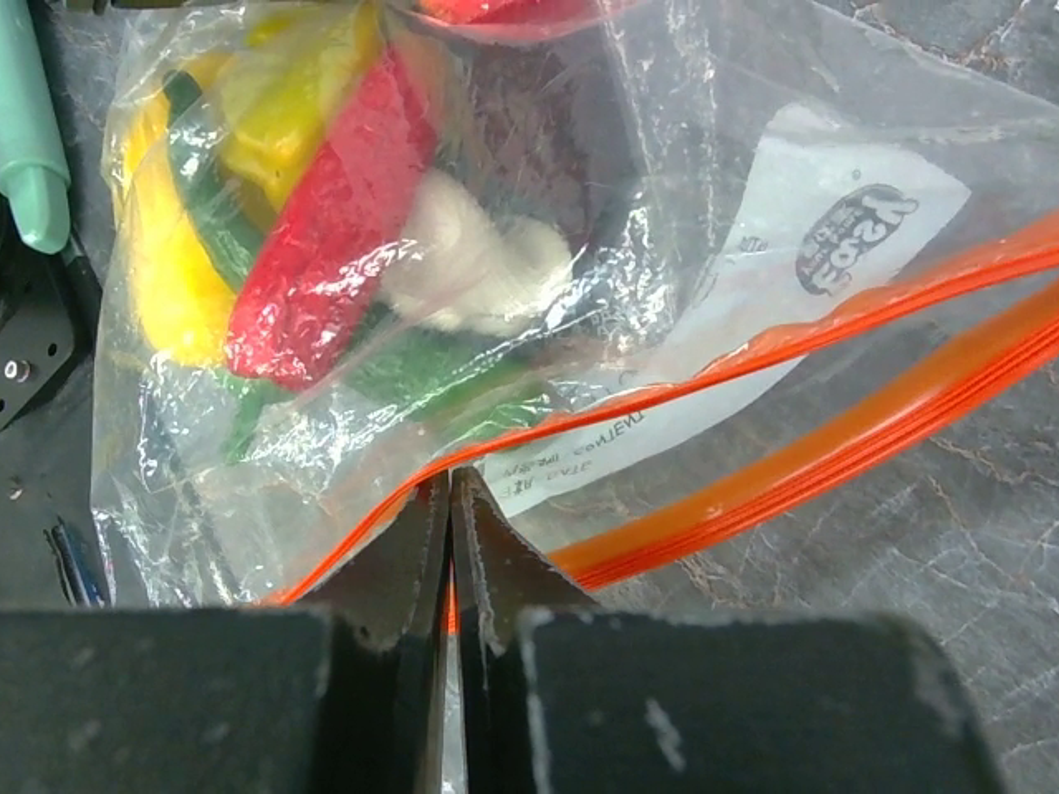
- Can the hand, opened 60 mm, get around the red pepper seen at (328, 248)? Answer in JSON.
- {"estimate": true}
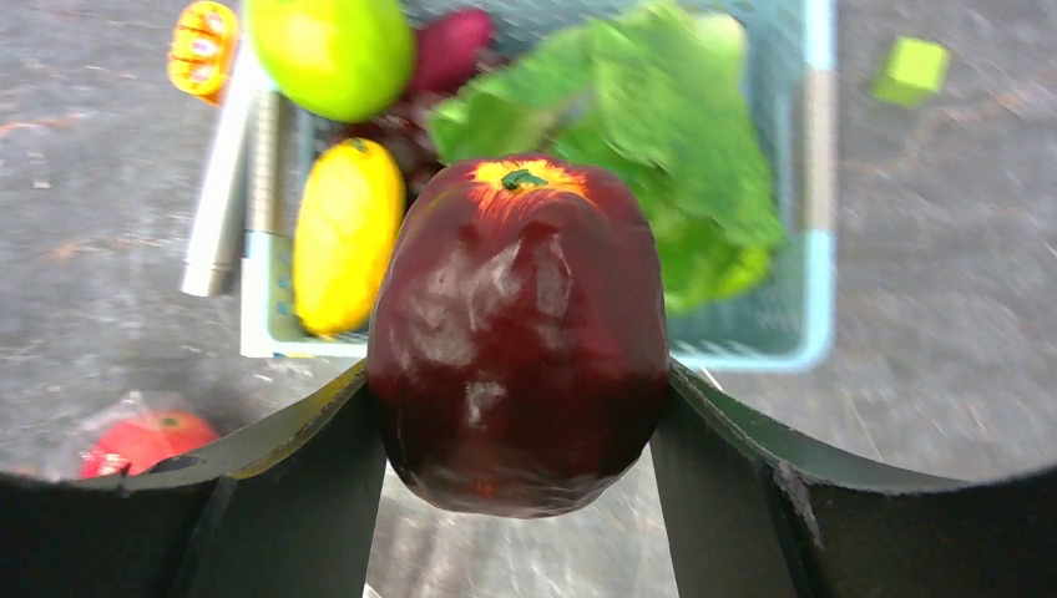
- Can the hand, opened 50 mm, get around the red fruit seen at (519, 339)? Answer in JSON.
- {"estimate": false}
